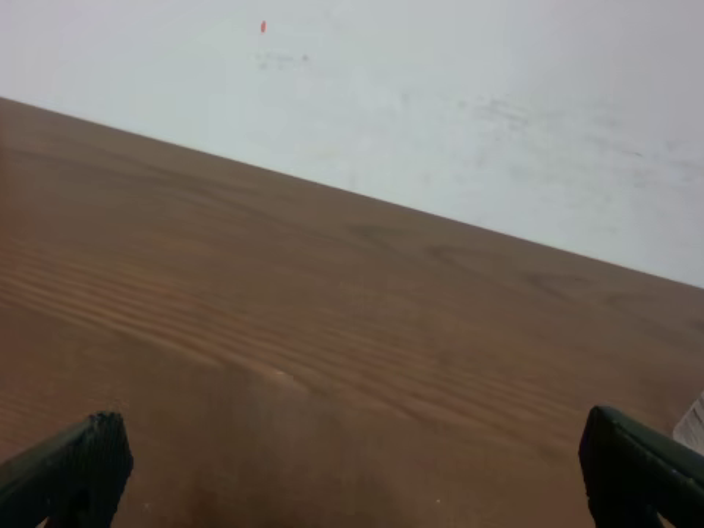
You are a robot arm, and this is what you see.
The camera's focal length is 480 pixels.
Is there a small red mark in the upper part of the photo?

Yes, there is a small red mark on the white surface.

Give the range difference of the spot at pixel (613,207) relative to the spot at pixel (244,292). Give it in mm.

186

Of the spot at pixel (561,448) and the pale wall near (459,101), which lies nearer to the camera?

spot at pixel (561,448)

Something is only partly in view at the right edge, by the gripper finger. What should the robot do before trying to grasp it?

Move right to see it fully.

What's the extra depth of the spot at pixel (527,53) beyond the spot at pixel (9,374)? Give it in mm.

234

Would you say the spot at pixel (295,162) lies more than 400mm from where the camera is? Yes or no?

Yes.

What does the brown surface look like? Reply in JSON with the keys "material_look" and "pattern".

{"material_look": "wood", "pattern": "visible grain"}

